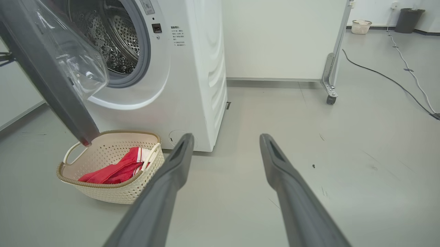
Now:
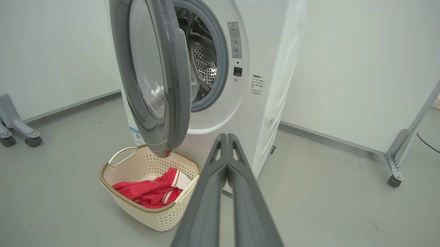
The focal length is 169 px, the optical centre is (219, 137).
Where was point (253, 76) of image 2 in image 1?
[172, 28]
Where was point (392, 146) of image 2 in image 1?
[324, 72]
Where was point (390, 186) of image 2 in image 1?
[328, 104]
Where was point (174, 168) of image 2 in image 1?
[135, 147]
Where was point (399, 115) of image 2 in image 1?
[323, 41]
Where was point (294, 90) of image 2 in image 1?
[230, 42]
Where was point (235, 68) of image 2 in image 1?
[153, 25]
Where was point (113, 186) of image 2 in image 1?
[77, 180]
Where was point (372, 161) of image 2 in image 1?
[313, 90]
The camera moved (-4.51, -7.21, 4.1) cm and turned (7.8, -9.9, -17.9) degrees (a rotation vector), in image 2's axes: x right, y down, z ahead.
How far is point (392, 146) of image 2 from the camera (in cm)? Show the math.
Match in image 1: (324, 72)
Lens distortion: too large to triangulate
Estimated depth: about 78.3 cm
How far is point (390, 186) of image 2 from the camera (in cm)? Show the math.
Match in image 1: (328, 104)
Lens distortion: too large to triangulate
Estimated depth: about 73.3 cm
